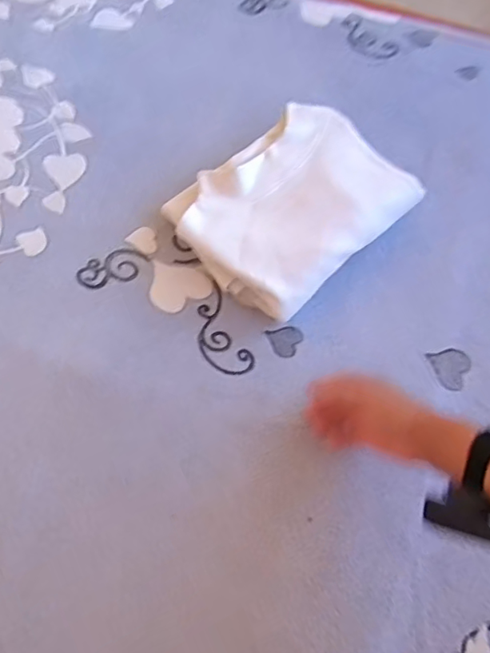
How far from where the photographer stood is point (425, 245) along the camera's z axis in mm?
784

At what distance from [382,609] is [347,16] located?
896 mm

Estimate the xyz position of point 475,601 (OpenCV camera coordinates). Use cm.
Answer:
(24.3, 29.1, 58.7)

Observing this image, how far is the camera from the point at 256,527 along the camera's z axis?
2.006 ft

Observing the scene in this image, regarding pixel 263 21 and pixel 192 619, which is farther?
pixel 263 21

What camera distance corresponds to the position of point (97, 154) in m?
0.79

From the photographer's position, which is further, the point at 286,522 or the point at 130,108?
the point at 130,108

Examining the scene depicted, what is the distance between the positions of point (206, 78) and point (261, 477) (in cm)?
63.5

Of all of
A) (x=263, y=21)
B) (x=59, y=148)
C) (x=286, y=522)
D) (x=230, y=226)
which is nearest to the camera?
(x=286, y=522)

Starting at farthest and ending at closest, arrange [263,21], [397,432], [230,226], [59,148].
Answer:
[263,21] → [59,148] → [230,226] → [397,432]

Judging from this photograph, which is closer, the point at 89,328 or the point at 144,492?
the point at 144,492

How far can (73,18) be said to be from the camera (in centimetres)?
89.9

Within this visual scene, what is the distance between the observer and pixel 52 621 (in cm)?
57.1

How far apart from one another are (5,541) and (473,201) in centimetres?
77.1

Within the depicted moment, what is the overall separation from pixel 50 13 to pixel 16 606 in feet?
2.94

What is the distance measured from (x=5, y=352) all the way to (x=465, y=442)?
1.761 feet

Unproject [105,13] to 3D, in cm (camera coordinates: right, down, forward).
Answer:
(-23.8, -53.4, 91.0)

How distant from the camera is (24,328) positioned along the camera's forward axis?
0.69 meters

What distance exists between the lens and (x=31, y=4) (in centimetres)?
90.2

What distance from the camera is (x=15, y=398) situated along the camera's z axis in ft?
2.13

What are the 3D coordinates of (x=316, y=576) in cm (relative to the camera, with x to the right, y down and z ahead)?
(7.6, 27.0, 59.0)

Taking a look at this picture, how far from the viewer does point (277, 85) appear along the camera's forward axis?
2.907ft

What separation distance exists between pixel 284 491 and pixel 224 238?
31.1cm
